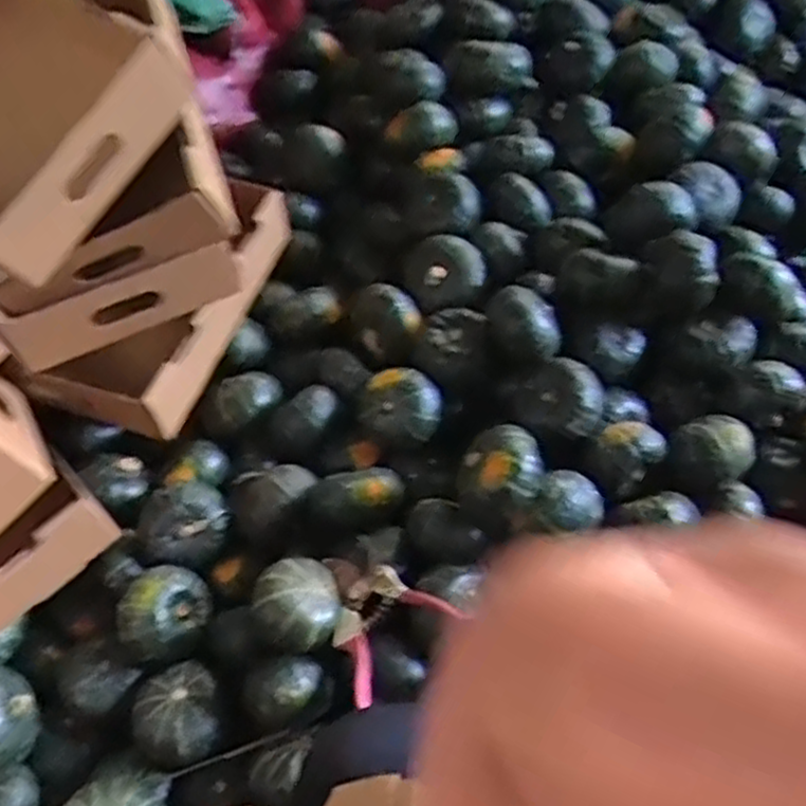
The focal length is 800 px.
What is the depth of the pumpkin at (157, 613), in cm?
85.9
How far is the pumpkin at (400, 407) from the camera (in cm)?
93.6
